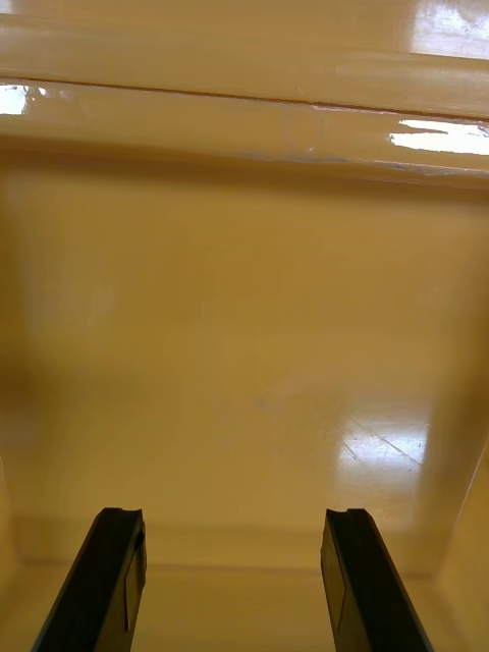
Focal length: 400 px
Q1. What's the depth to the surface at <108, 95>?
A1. Estimated at 14.3 centimetres.

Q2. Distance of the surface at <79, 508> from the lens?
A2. It's about 26.0 centimetres away.

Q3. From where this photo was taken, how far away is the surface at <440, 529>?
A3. It's 27.6 centimetres away.

